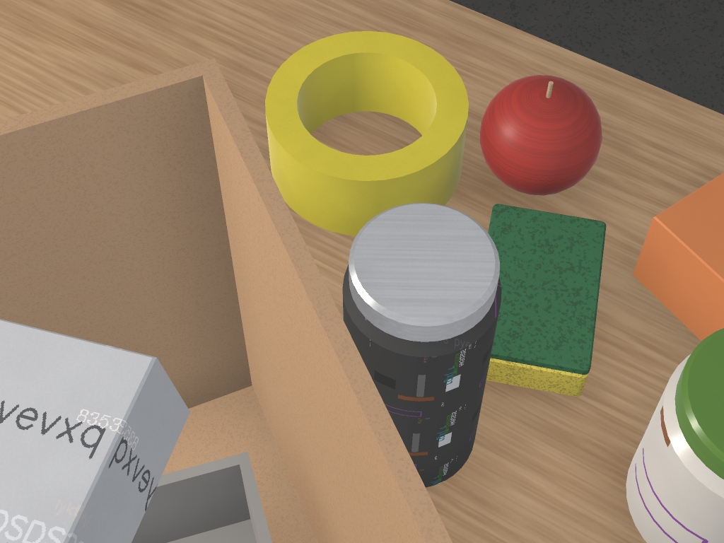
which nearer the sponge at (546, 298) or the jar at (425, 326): jar
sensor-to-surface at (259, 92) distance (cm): 68.0
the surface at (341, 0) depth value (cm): 72.6
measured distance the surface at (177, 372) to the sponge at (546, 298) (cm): 18.5
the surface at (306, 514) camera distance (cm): 52.2
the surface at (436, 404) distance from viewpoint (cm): 46.0
